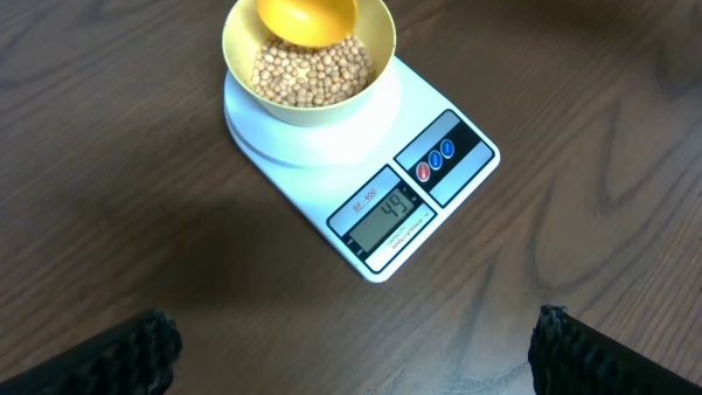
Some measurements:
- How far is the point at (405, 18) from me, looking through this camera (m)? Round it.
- 0.37 m, roughly.
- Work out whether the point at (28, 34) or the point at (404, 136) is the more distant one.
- It would be the point at (28, 34).
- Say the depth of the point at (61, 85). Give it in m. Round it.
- Somewhere near 0.34 m.
